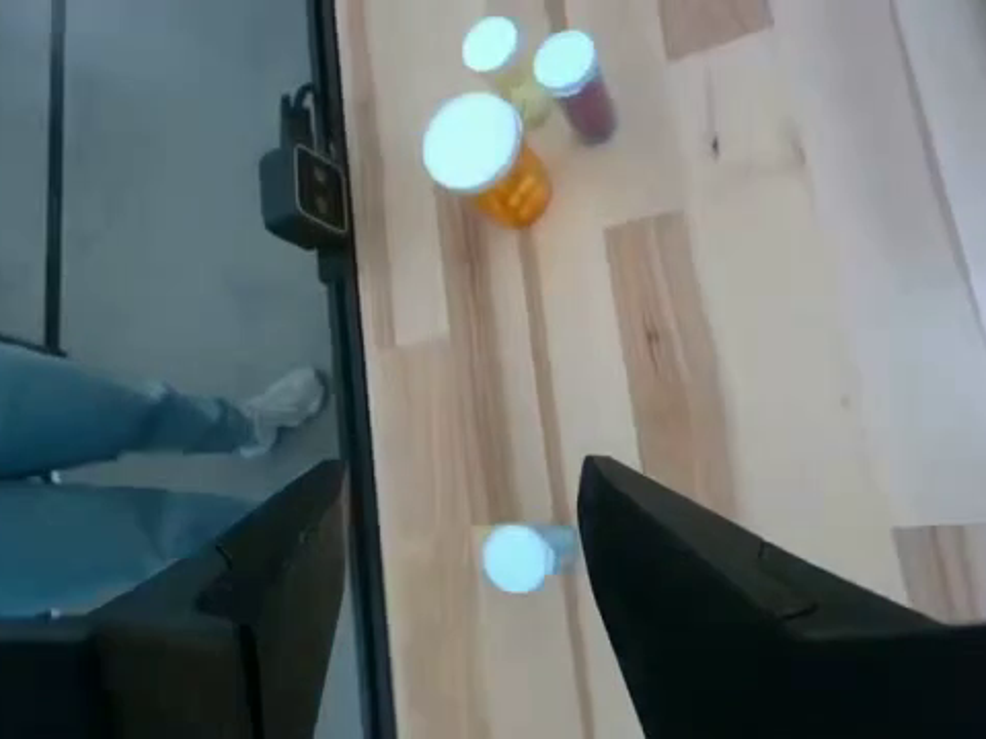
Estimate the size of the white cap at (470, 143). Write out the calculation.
Actual size: about 4.4 cm
Edge pixels: (448, 188), (494, 97)
Size in pixels = sqrt((494 - 448)^2 + (188 - 97)^2) = 102 px
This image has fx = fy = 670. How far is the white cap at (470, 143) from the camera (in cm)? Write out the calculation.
Distance from the camera = focal length * actual size / size in pixels = 670 * 4.4 / 102 = 28.9 cm
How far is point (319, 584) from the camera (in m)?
0.083
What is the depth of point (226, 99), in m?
1.474
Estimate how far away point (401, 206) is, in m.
0.384
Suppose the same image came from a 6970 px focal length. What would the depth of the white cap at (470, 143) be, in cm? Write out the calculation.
Distance from the camera = focal length * actual size / size in pixels = 6970 * 4.4 / 102 = 300.7 cm
